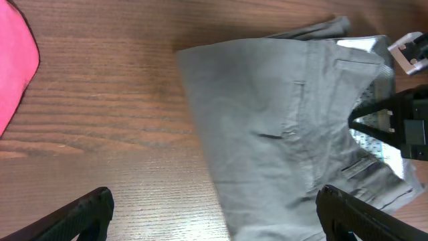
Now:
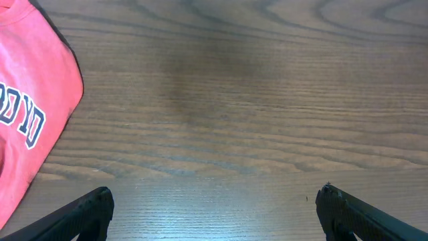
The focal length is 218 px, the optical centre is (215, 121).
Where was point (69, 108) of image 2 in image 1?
[25, 79]
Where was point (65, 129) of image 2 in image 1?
[22, 102]
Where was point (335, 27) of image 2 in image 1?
out of view
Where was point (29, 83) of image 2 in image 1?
out of view
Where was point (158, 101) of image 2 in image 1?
[127, 70]
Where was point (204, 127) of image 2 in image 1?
[179, 96]
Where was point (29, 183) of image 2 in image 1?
out of view
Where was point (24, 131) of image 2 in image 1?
out of view
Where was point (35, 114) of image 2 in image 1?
out of view
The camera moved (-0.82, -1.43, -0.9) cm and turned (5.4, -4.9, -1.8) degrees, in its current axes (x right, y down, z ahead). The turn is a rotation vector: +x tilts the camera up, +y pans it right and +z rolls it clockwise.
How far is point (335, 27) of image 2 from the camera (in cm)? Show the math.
Match in image 1: out of view, so can't triangulate
Estimated depth ≈ 34.2 cm
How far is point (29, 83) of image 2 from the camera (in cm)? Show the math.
Match in image 1: out of view, so can't triangulate
Estimated depth ≈ 26.5 cm
